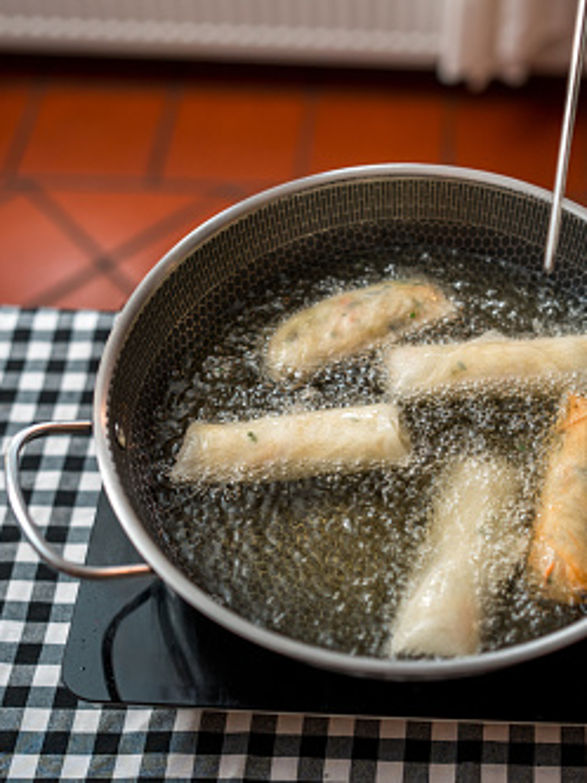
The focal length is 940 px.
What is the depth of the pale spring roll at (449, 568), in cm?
69.3
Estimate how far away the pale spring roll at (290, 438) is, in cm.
73.6
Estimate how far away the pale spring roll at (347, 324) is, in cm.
80.7
